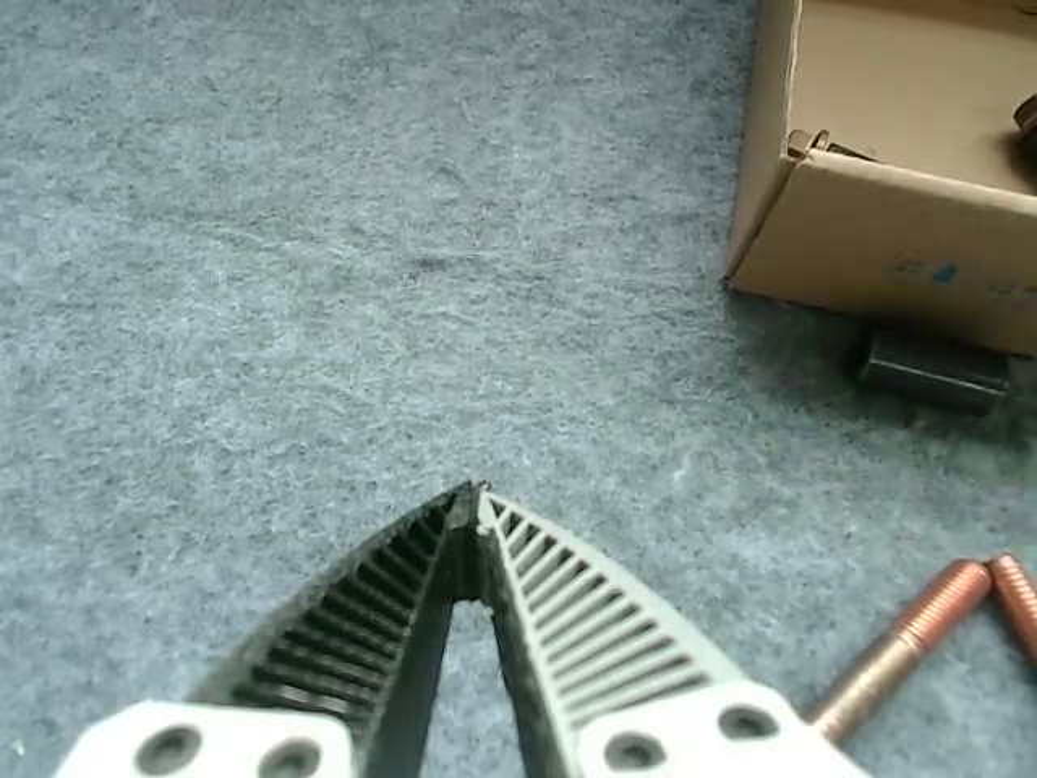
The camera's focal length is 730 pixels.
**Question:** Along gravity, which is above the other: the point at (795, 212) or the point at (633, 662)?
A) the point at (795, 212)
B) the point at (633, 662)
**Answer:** B) the point at (633, 662)

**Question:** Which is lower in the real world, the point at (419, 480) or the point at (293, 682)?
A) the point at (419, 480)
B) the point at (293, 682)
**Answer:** A) the point at (419, 480)

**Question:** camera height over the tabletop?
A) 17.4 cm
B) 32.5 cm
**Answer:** A) 17.4 cm

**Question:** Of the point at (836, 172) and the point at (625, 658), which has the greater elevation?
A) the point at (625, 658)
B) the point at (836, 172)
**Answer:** A) the point at (625, 658)

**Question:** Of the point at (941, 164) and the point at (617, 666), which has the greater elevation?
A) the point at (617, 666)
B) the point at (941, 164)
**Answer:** A) the point at (617, 666)

